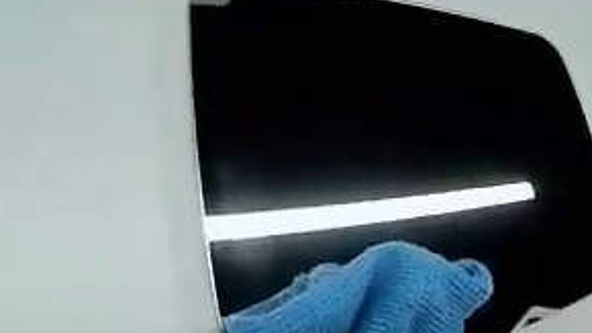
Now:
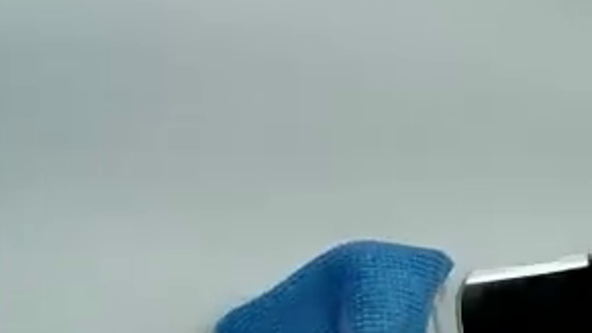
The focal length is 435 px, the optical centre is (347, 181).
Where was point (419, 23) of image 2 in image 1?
out of view
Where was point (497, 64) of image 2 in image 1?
out of view
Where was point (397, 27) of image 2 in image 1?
out of view
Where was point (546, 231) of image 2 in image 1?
out of view
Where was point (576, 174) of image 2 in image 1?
out of view
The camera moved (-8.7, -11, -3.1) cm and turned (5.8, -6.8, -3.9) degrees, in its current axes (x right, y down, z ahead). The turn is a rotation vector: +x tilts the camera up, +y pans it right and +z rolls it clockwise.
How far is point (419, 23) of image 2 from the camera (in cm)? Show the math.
Same point in image 1: out of view, so can't triangulate
Estimated depth ≈ 26.7 cm
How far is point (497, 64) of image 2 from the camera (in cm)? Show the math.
Same point in image 1: out of view, so can't triangulate
Estimated depth ≈ 28.0 cm
